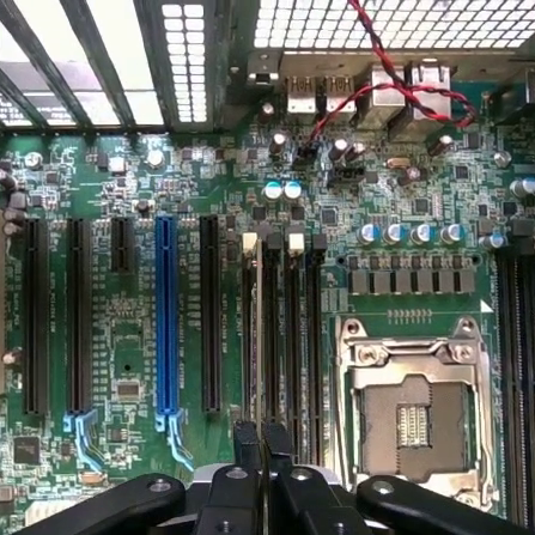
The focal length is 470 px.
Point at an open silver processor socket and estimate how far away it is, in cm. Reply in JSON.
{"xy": [413, 412], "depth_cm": 22.4}
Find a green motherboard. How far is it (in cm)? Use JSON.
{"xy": [127, 359], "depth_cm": 22.4}
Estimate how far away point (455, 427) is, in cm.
22.4
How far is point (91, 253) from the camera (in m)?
0.224
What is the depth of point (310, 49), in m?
0.195
